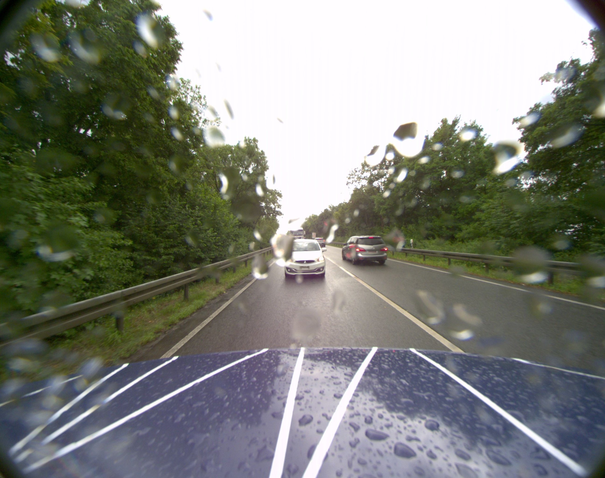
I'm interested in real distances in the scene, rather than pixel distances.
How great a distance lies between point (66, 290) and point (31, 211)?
6.00 feet

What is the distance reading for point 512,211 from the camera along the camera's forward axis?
1024 centimetres

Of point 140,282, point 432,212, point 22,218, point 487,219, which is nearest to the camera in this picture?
point 22,218

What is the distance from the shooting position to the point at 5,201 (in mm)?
3259

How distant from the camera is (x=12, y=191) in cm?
322

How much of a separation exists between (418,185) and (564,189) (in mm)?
7904

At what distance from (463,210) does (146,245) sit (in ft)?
60.9

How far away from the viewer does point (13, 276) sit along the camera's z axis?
3.67 metres

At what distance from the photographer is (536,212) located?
8612 millimetres

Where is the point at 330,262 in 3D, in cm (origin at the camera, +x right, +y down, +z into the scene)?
(175, 138, 1395)

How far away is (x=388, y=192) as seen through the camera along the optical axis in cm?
2173

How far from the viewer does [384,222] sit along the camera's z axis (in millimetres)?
34022

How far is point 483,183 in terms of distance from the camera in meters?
14.6

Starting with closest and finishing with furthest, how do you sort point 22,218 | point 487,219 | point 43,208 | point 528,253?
point 22,218
point 43,208
point 528,253
point 487,219

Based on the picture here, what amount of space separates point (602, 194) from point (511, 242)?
3.14 meters

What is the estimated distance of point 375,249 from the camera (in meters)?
9.60

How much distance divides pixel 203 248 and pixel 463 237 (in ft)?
50.2

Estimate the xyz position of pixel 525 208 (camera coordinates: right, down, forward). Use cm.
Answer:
(951, -142, 912)

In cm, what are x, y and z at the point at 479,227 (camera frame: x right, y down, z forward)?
(1150, -89, 1388)

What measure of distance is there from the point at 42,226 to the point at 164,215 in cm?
522

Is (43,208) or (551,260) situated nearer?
(43,208)

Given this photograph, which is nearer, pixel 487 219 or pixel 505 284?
pixel 505 284
